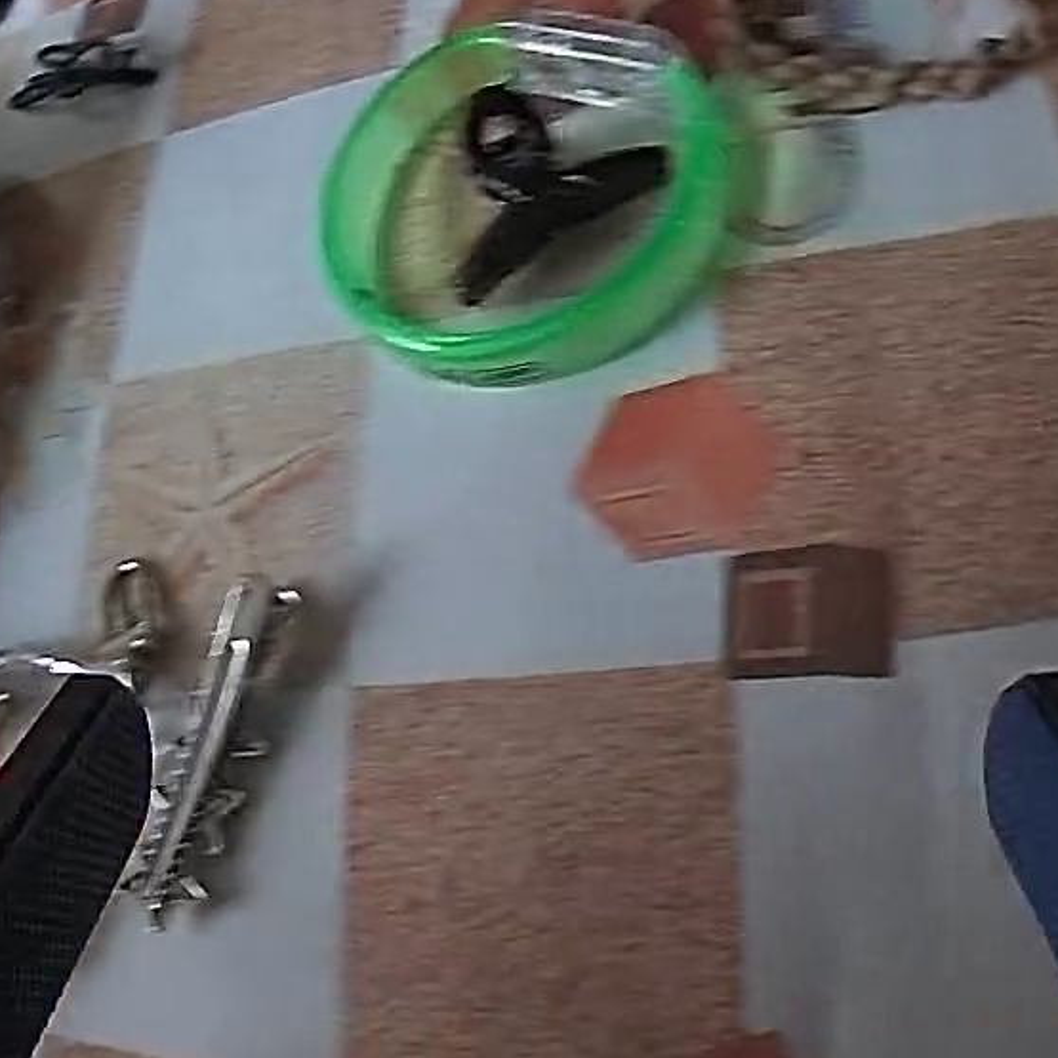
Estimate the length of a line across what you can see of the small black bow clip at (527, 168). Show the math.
Actual size ≈ 3.0 cm
Edge pixels: (478, 92), (569, 233)
Apparent size = √((569 − 478)² + (233 − 92)²) = 168 px
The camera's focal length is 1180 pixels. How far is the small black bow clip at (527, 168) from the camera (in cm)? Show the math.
Depth = focal length × actual size ÷ apparent size = 1180 × 3.0 ÷ 168 = 21.1 cm
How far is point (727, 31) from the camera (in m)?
0.21
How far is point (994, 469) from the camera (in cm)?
16.6
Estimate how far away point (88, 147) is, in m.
0.27
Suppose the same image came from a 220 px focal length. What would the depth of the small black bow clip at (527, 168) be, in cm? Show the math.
Depth = focal length × actual size ÷ apparent size = 220 × 3.0 ÷ 168 = 3.9 cm
